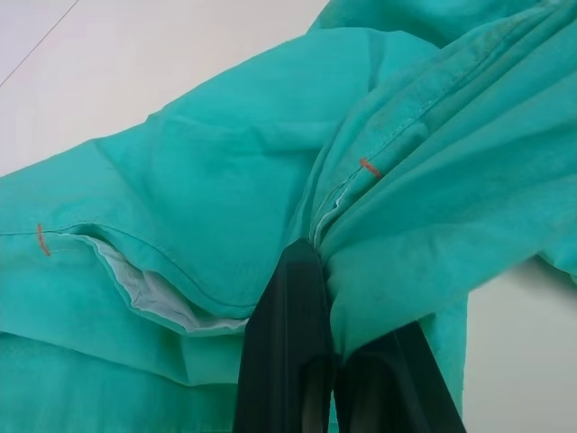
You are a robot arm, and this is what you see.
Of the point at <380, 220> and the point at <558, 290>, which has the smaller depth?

point at <380, 220>

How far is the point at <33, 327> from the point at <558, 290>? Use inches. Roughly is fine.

7

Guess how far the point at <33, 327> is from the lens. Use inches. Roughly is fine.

4

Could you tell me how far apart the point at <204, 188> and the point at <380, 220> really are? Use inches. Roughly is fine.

3

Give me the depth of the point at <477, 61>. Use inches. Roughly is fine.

3

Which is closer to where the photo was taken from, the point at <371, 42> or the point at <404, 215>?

point at <404, 215>

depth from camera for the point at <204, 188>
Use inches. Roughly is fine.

5

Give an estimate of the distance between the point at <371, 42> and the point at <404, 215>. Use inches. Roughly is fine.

4

